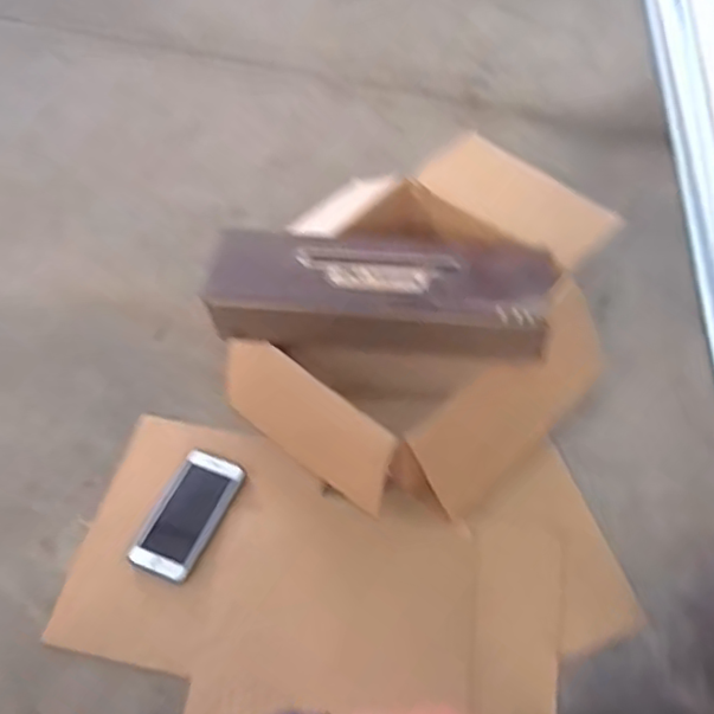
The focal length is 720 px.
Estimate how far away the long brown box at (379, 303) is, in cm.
80.5
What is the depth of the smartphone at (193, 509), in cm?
85.9
